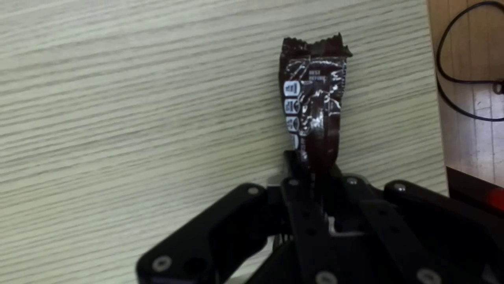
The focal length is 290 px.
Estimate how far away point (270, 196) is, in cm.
12.5
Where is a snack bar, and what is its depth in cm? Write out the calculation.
Location: (315, 104)
Edges: (300, 164), (318, 41)
Apparent size = √((318 − 300)² + (164 − 41)²) = 124 px
True size ≈ 6.2 cm
Distance from the camera = focal length × true size / apparent size = 290 × 6.2 / 124 = 14.5 cm
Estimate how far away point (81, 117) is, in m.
0.163
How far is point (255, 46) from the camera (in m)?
0.162
